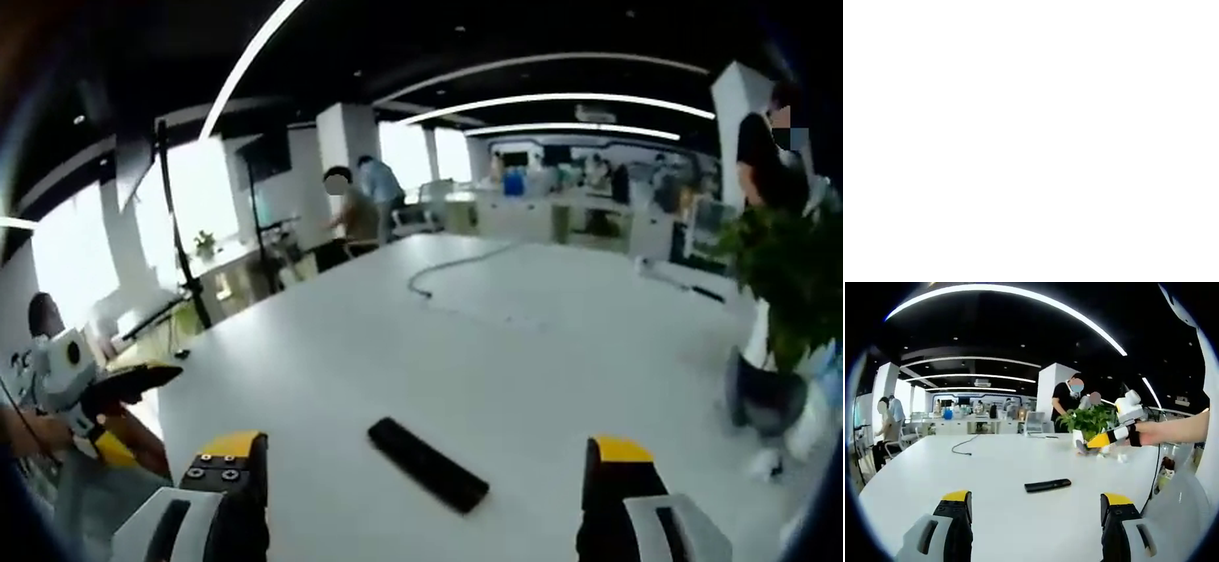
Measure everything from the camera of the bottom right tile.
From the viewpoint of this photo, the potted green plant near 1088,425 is 752 millimetres away.
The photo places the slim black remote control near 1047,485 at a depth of 345 millimetres.
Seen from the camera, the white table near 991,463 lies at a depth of 491 millimetres.
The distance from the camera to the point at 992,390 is 4903 millimetres.
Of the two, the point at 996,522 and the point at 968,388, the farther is the point at 968,388.
